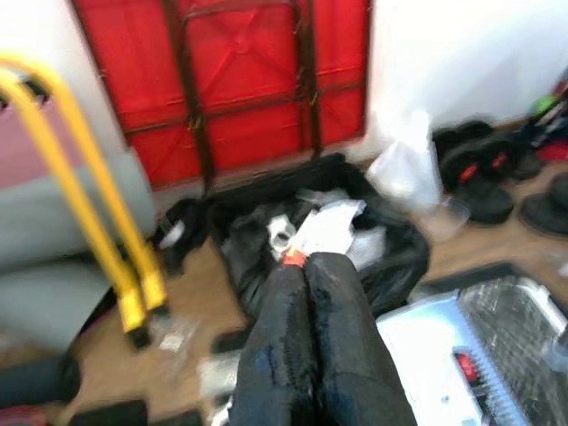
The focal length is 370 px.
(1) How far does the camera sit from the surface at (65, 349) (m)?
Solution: I'd estimate 0.943 metres.
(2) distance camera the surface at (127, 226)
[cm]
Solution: Maybe 102.0 centimetres.
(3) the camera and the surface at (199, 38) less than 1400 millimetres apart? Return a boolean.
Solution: true
